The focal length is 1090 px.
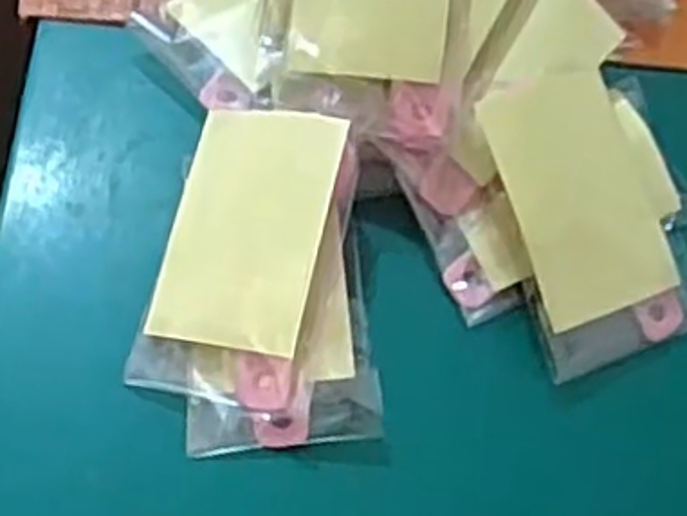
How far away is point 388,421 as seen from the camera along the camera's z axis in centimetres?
39.1

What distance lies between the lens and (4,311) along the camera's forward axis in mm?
407

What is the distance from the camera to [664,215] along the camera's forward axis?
0.434m

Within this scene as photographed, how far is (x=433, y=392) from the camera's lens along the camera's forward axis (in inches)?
15.77

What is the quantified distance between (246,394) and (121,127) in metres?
0.134

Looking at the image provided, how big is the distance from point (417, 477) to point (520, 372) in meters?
0.059

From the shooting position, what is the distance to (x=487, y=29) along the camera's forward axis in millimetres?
428

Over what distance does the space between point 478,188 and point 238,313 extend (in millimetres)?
106

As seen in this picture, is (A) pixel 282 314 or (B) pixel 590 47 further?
(B) pixel 590 47

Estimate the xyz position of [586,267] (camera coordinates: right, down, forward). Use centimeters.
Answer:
(9.3, 0.4, 41.2)

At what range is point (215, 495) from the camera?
0.377m

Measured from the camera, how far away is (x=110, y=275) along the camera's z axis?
16.51 inches

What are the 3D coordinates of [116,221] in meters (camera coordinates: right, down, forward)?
(-0.089, -0.014, 0.431)

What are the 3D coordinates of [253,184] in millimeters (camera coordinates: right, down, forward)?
(-34, -27, 411)

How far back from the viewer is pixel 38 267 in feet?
1.372

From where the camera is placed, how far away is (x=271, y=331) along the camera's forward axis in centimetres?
39.1

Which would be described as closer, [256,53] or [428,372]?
[428,372]

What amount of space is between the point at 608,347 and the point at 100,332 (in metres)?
0.194

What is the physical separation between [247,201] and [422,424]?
0.106 metres

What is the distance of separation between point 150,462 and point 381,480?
8.2 cm
